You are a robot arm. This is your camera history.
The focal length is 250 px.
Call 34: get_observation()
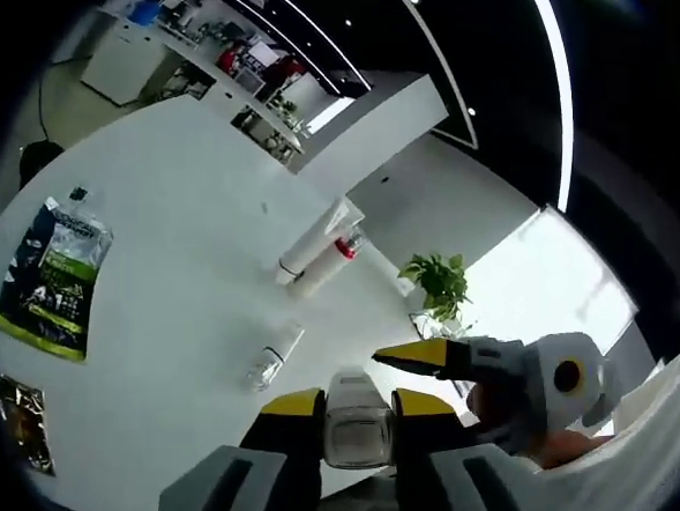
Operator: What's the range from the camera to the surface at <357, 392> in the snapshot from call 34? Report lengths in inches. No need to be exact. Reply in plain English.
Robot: The surface at <357, 392> in the snapshot from call 34 sits about 4 in away.
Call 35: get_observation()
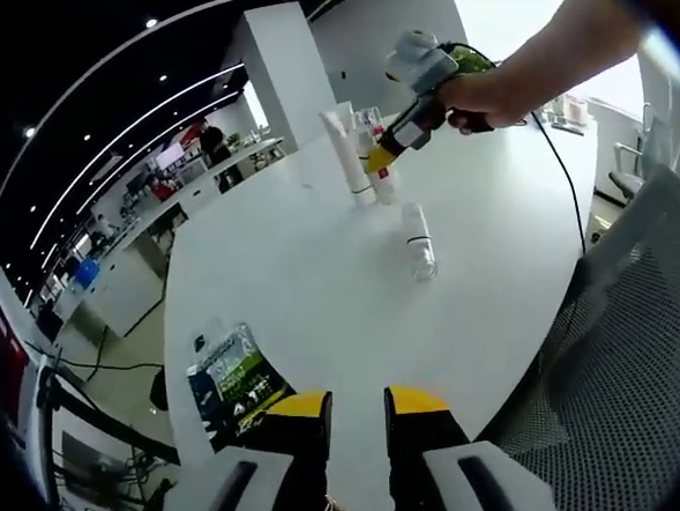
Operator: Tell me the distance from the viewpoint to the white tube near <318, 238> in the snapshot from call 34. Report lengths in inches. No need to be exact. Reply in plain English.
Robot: Depth: 15 in.
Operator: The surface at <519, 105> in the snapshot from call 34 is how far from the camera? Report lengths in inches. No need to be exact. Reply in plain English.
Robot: 68 in from the camera.
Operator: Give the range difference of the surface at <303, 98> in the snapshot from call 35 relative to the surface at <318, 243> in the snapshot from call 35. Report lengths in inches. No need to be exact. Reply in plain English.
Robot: My estimate is 77 in.
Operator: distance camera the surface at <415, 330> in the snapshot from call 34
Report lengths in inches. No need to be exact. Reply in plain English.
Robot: 39 in, roughly.
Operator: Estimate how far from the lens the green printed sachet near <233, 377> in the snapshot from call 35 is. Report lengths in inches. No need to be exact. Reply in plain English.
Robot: The camera is 9 in from the green printed sachet near <233, 377> in the snapshot from call 35.
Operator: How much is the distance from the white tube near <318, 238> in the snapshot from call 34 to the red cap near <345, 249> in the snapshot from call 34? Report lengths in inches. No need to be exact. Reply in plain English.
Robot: 2 in or so.
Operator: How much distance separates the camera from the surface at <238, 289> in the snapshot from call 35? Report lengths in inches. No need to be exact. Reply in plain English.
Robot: I'd estimate 14 in.
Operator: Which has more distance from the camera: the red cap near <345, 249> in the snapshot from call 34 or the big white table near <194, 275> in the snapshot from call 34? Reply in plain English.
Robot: The red cap is further.
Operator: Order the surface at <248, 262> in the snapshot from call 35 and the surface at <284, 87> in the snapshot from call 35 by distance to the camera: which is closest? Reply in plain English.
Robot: I'd say the surface at <248, 262> in the snapshot from call 35.
